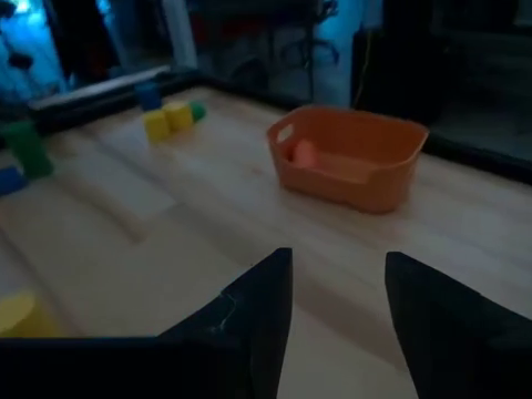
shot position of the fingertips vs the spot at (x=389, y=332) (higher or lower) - Higher
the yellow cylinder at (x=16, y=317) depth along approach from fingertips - 6 centimeters
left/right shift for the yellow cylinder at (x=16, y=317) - Left: 17 centimeters
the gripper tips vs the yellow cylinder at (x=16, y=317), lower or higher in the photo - Higher
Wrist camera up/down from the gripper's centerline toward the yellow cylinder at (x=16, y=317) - Down
